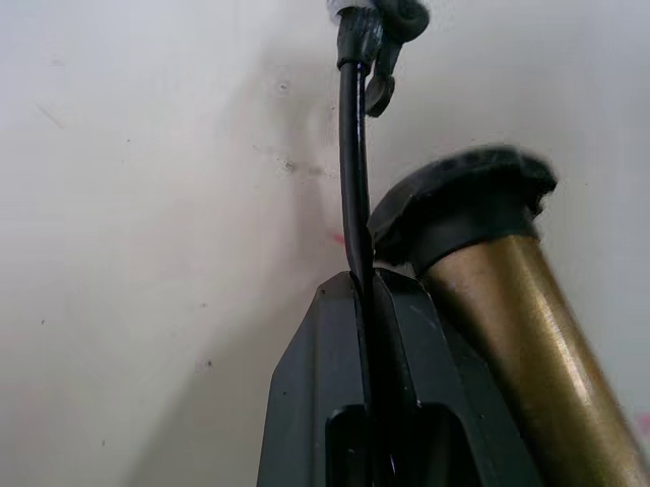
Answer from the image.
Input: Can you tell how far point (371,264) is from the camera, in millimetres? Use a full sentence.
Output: Point (371,264) appears at a camera distance of 95 mm.
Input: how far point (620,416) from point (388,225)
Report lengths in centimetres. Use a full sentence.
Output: The estimated distance from point (388,225) to point (620,416) is 5.9 cm.
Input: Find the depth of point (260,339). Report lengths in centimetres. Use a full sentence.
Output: The depth of point (260,339) is 10.1 cm.
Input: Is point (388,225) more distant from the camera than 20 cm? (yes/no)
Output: No
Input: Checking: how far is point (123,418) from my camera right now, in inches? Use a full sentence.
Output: Along the camera's viewing axis, point (123,418) is 3.5 in out.
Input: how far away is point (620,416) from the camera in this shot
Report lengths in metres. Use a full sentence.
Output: In this image, the depth of point (620,416) is roughly 0.077 m.
